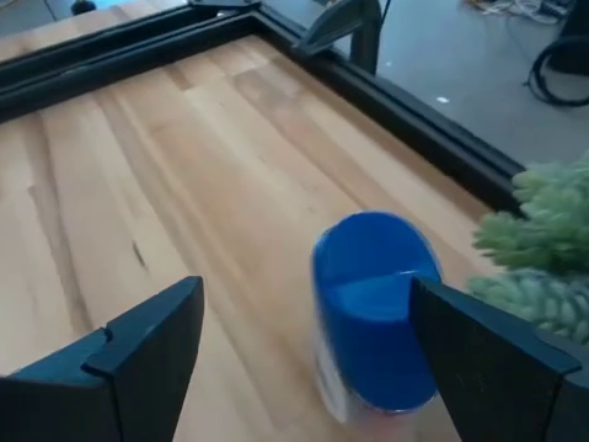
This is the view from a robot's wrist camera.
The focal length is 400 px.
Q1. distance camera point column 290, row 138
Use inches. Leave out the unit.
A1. 12.2

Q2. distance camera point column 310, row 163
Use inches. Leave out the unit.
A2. 11.5

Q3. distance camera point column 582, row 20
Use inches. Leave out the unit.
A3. 65.6

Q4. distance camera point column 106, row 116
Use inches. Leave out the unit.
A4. 13.3

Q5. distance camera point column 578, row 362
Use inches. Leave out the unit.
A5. 2.5

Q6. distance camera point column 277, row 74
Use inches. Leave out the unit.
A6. 14.6

